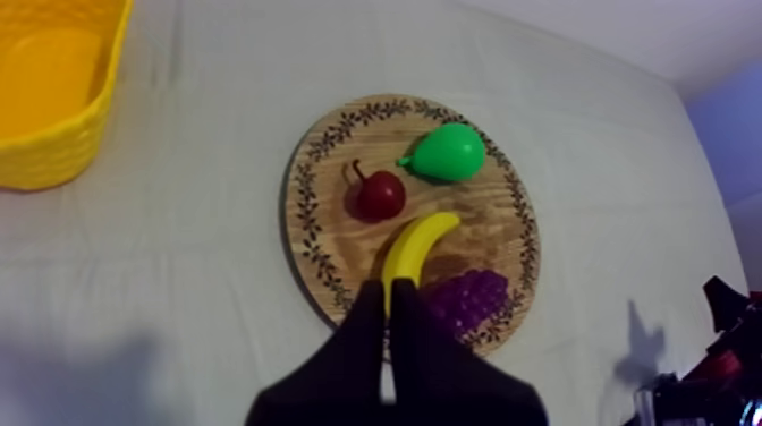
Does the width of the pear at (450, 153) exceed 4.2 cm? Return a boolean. true
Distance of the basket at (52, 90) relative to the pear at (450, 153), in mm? 451 mm
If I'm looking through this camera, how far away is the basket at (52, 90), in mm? 357 mm
